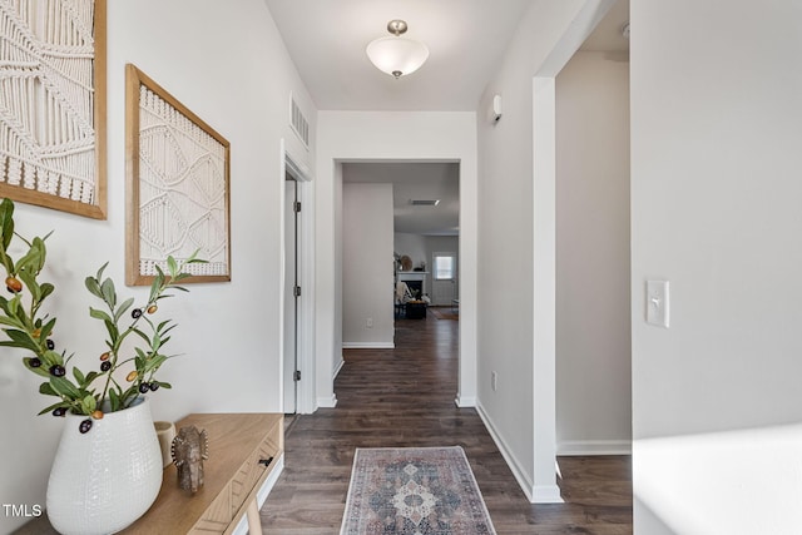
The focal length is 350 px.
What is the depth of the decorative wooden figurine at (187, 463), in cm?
79.8
